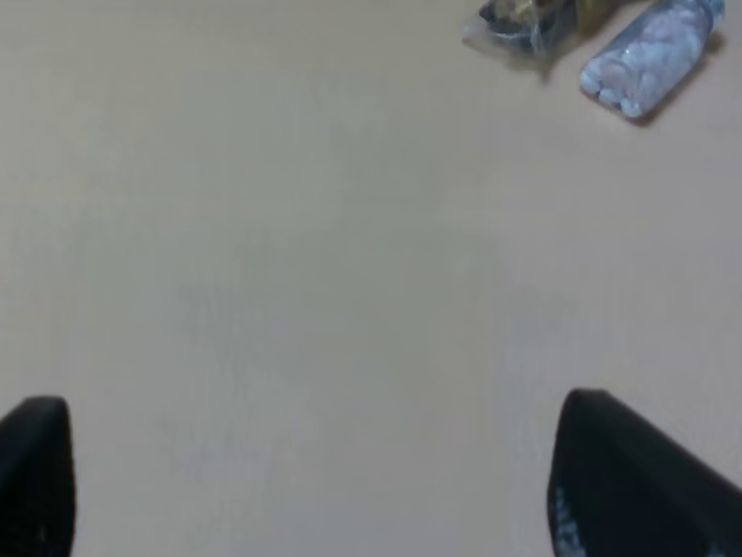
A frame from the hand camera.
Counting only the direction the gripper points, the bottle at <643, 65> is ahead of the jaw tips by 38.8 cm.
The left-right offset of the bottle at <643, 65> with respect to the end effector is 19.8 cm right.
